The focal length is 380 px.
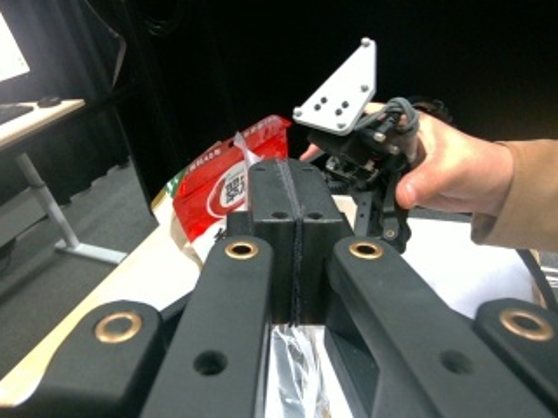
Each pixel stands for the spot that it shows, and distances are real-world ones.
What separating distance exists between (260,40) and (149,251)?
89.2 centimetres

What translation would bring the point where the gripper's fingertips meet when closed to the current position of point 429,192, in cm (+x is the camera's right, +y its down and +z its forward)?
(10.5, -0.7, 15.8)

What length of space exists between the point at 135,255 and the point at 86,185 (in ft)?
6.82

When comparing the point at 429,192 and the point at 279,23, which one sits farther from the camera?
the point at 279,23

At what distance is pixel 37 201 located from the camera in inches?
66.15

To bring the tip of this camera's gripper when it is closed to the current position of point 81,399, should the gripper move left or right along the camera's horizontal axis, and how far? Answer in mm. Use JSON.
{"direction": "left", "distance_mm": 23}

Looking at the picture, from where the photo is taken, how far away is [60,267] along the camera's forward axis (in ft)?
5.83

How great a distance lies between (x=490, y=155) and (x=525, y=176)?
30 millimetres

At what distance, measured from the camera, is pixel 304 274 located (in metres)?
0.09

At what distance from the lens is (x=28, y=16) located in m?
2.00

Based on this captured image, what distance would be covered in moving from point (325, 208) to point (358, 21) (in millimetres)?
1126

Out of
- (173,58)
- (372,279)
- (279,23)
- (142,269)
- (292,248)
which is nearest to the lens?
(372,279)

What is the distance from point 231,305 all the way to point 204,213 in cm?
35.8

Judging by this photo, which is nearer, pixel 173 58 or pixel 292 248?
pixel 292 248

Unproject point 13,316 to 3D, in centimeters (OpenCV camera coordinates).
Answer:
(-113.2, 45.7, 153.5)

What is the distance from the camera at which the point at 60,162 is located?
223.7 cm

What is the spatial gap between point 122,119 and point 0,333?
3.304ft

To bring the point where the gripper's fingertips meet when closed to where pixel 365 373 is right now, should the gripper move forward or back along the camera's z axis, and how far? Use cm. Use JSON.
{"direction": "back", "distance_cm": 3.3}

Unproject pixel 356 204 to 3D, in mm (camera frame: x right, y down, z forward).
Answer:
(56, -3, 279)

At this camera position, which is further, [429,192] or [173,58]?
[173,58]

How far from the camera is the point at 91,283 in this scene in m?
1.64

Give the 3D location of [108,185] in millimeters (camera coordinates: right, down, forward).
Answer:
(-1139, -158, 2468)

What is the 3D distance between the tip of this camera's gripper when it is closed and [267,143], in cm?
32.5

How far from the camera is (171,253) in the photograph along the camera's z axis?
1.993 feet

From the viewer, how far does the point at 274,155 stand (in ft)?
1.47

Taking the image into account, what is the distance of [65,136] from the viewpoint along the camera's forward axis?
7.365 ft

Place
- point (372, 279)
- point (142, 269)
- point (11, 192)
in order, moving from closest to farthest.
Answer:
point (372, 279) → point (142, 269) → point (11, 192)
